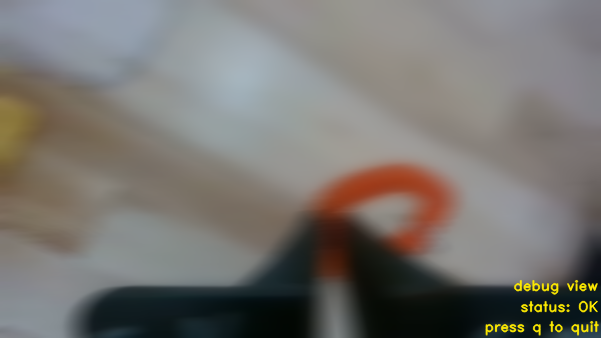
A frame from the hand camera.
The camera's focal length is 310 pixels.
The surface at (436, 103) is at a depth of 18.7 centimeters.
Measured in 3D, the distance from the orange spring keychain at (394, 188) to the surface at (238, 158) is 9.0 centimeters.
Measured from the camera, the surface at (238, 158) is 16.9 centimeters away.
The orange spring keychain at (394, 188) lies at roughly 11.4 centimeters from the camera.
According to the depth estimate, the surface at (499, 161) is 19.7 centimeters from the camera.
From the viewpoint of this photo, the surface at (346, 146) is 17.9 centimeters away.
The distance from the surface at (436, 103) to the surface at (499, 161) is 5.8 centimeters.
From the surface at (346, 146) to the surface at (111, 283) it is 14.9 centimeters.
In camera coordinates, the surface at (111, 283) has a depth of 16.0 centimeters.
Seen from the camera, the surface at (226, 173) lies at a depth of 16.8 centimeters.
